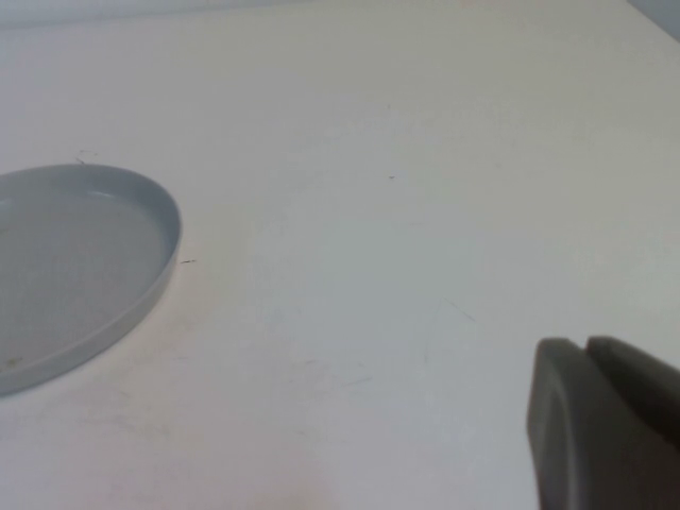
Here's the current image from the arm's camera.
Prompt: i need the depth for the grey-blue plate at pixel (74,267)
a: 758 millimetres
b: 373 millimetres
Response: b

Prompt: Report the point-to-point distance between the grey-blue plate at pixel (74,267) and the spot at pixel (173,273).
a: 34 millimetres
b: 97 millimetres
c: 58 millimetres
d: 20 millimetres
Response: c

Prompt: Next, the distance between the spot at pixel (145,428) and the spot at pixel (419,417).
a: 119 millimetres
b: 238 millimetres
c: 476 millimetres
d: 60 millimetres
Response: a

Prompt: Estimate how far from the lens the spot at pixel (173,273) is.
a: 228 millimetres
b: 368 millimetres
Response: b

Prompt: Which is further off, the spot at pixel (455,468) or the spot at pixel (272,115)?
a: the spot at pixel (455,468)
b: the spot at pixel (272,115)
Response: b

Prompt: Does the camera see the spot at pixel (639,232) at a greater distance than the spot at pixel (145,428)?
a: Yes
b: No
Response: a

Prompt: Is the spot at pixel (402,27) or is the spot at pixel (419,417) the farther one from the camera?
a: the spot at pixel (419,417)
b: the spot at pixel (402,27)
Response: b

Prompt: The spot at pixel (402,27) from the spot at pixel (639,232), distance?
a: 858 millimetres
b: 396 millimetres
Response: b

